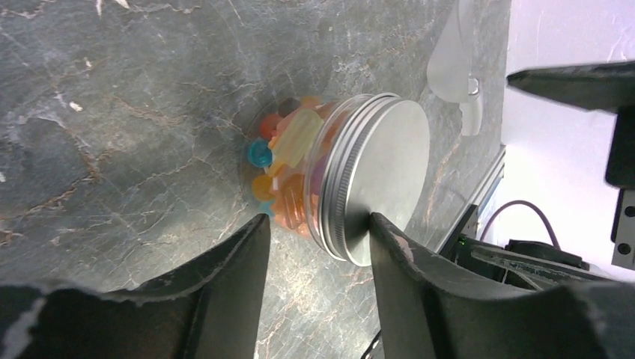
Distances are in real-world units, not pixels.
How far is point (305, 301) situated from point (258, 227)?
13.0 centimetres

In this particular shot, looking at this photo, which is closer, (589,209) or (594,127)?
(594,127)

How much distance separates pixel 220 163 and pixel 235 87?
0.125 feet

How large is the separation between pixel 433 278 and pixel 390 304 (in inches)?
1.45

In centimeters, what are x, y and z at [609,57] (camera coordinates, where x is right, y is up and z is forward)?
(44.8, 19.1, 50.0)

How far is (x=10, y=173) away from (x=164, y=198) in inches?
1.99

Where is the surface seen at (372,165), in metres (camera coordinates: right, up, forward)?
(0.021, 0.006, 0.135)

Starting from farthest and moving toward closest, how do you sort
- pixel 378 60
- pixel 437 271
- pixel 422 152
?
pixel 378 60 > pixel 422 152 > pixel 437 271

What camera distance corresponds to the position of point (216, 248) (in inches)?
4.00

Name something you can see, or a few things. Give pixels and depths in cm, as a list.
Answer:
- candies [296, 134]: 14.7 cm
- jar [299, 213]: 14.1 cm

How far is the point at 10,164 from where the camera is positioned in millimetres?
102

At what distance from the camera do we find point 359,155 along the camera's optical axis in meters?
0.13

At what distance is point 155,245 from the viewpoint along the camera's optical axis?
0.469 feet

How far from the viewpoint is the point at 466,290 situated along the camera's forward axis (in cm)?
6.5

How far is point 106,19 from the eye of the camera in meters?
0.11

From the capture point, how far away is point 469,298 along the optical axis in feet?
0.17

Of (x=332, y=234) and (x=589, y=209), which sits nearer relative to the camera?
(x=332, y=234)

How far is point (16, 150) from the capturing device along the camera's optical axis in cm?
10.3
